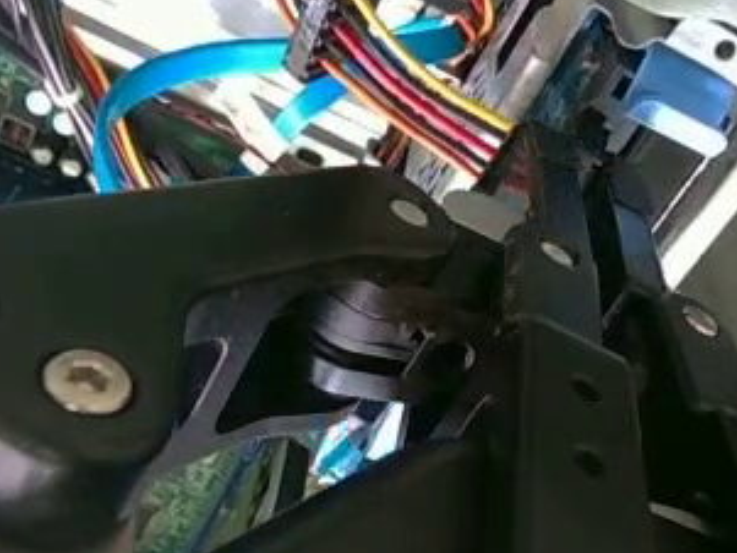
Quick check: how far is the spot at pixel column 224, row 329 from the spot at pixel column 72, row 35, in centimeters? Around 18 cm
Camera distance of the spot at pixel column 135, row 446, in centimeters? Around 7 cm
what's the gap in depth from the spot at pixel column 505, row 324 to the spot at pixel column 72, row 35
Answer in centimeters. Around 15 cm
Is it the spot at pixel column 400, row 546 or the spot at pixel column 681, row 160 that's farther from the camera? The spot at pixel column 681, row 160
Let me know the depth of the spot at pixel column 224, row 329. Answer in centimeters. Around 9 cm
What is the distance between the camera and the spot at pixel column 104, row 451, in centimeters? Around 7 cm
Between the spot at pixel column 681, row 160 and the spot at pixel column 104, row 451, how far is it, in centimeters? Around 12 cm
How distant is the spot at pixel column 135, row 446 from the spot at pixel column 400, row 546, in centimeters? Around 2 cm
